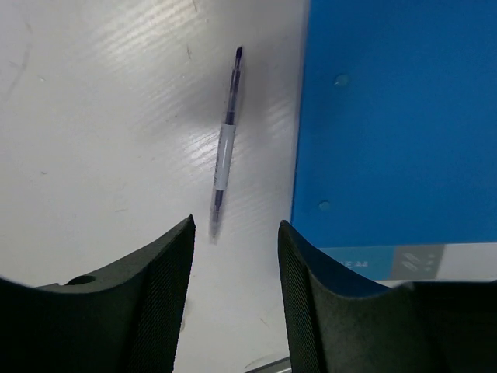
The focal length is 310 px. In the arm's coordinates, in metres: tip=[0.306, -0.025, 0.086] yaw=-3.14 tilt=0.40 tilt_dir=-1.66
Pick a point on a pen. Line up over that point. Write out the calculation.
Pen: pixel (227, 134)
Going straight down, the gripper lands at: (236, 164)
Error right in the picture ≈ -0.006 m
Error up in the picture ≈ 0.023 m
Picture right, in the arm's axes = (cos(yaw), sin(yaw)) = (cos(-3.14), sin(-3.14)) = (-1.000, -0.002)
Picture up, in the arm's axes = (-sin(yaw), cos(yaw)) = (0.002, -1.000)
Move = error right · picture right + error up · picture up = -0.006 · (-1.000, -0.002) + 0.023 · (0.002, -1.000) = (0.006, -0.023) m
New position = tip + move = (0.306, -0.025) + (0.006, -0.023) = (0.312, -0.048) m
Distance to move = √(0.006² + (-0.023)²) = 0.024 m
Lined up already (within 0.02 m)? 0.024 ≥ 0.02, so no
